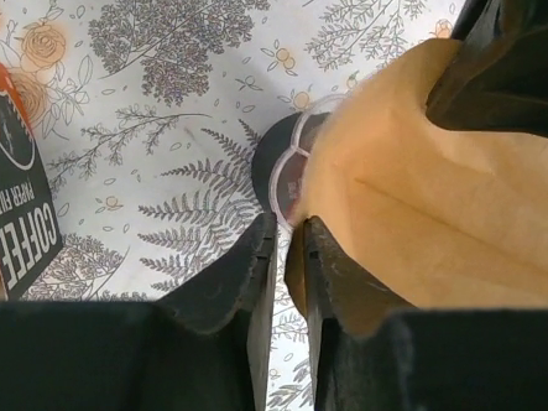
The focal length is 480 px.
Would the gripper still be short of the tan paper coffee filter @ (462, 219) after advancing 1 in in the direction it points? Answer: no
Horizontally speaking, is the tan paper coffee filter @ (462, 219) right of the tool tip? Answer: yes
